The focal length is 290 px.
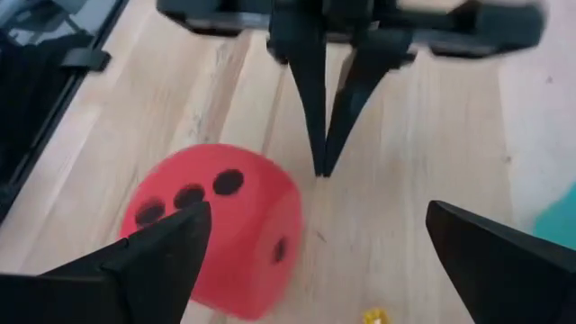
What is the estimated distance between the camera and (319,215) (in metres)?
0.22

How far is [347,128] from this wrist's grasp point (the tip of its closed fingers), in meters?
0.07

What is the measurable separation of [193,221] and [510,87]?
274 millimetres

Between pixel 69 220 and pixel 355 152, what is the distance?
0.838ft

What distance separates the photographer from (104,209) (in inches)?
10.00

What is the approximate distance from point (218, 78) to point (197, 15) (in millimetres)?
148

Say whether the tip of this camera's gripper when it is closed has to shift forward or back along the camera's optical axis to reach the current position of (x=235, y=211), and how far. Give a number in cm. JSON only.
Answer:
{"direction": "forward", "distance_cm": 3.1}

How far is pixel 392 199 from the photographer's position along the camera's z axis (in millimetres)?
219

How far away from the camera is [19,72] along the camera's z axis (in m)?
0.34

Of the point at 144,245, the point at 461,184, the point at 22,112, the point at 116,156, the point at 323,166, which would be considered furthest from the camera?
the point at 22,112

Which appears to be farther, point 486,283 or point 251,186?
point 251,186

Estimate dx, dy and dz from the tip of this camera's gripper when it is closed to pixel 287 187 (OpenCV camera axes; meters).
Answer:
(-0.012, -0.005, 0.055)

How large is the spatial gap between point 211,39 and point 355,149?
20.4 centimetres

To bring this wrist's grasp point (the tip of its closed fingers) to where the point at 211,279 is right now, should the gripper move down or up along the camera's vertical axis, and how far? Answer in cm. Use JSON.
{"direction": "down", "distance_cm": 3.3}

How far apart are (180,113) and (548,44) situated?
33.8cm

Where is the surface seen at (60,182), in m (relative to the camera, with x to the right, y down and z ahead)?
(-0.216, 0.017, 0.273)

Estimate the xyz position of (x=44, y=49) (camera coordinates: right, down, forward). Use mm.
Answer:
(-298, -140, 351)

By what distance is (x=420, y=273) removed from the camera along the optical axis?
0.645 ft

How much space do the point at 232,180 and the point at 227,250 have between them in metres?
0.04

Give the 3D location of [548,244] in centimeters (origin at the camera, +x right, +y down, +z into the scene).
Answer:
(6.3, 1.9, 7.0)

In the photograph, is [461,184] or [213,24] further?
[461,184]

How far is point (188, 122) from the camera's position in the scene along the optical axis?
0.911 feet

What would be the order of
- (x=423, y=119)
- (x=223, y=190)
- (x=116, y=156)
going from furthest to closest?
(x=116, y=156), (x=423, y=119), (x=223, y=190)

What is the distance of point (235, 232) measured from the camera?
0.446ft

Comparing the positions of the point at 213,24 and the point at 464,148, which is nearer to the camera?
the point at 213,24

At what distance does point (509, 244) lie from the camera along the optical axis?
70mm

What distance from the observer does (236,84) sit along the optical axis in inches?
11.34
